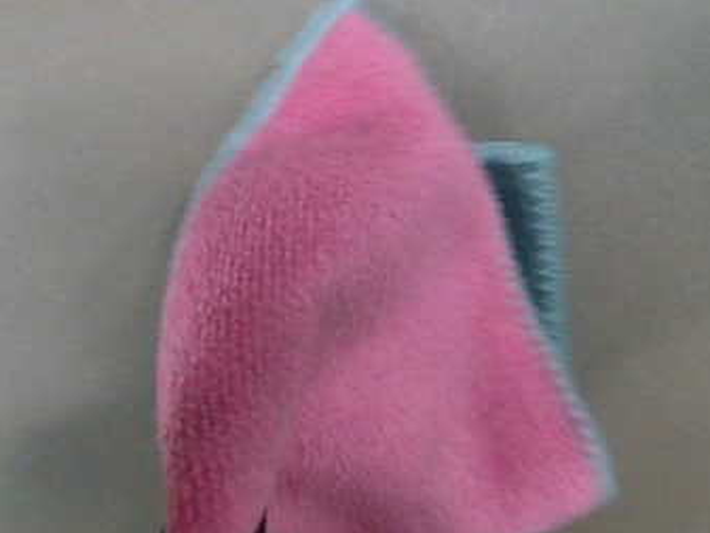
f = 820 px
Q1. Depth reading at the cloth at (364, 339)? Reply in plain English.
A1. I'd say 16.9 cm.

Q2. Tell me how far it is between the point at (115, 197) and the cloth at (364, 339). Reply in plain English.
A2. About 7.2 cm apart.

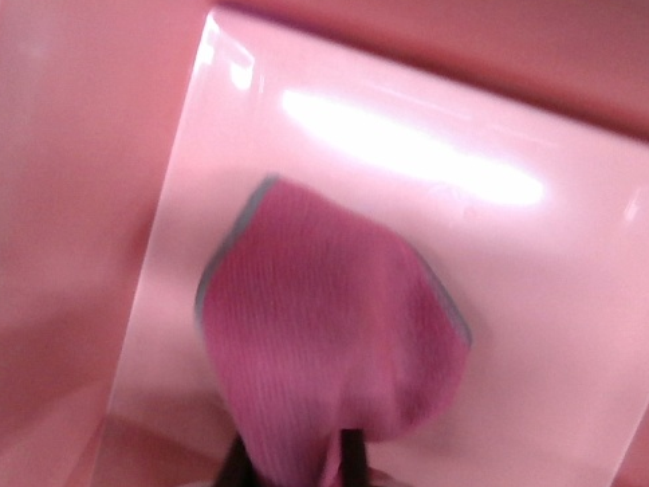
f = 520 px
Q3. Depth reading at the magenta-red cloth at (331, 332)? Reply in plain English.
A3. I'd say 16.0 cm.

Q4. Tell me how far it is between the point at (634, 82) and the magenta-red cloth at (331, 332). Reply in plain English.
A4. About 12.1 cm apart.

